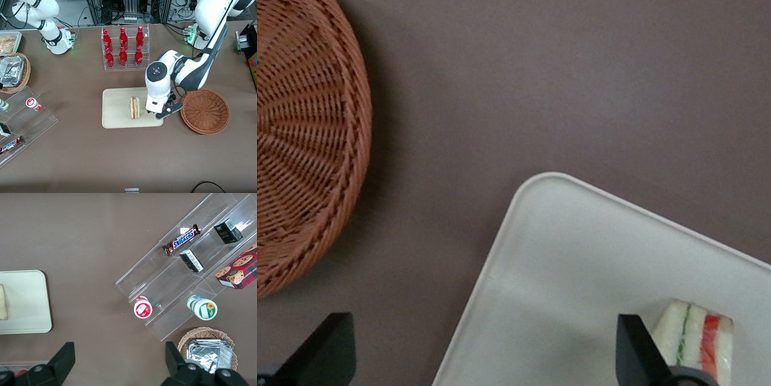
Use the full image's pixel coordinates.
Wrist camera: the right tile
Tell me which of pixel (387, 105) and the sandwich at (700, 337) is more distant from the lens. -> Pixel (387, 105).
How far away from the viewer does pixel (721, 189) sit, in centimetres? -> 33.4 cm, roughly.
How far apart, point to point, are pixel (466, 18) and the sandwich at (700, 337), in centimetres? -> Around 30.1 cm, point to point.
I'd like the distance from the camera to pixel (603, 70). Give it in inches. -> Maybe 13.4 in.
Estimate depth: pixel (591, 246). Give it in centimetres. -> Looks like 35.3 cm.
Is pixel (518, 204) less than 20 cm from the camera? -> No.
